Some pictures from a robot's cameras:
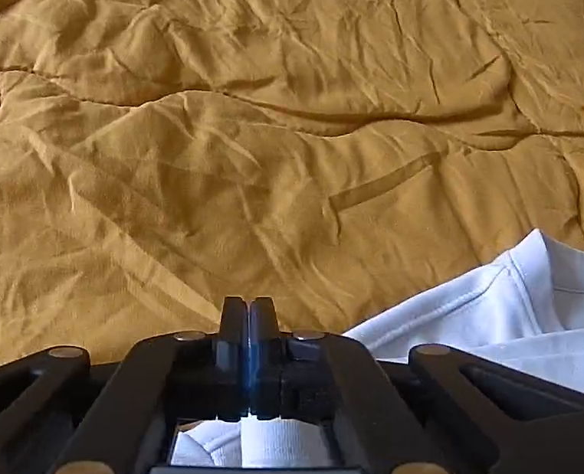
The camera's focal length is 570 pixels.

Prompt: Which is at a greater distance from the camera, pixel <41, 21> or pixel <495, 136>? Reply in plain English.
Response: My answer is pixel <495, 136>.

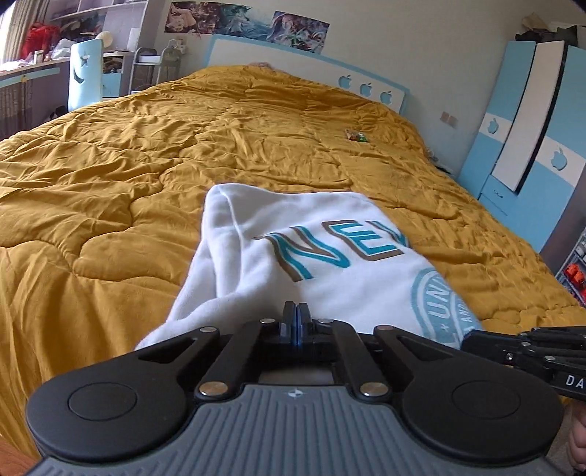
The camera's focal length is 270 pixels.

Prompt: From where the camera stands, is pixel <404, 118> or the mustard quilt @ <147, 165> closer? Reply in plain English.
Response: That would be the mustard quilt @ <147, 165>.

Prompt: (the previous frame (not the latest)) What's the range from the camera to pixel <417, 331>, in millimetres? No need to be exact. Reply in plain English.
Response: Close to 234 mm.

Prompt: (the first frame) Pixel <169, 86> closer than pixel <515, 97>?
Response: Yes

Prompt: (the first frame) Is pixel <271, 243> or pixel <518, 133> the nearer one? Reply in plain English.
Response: Pixel <271, 243> is the nearer one.

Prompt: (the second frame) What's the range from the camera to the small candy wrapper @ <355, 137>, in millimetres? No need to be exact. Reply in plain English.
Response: About 1208 mm.

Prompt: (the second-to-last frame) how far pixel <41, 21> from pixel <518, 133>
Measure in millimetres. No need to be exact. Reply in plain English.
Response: approx 302 mm

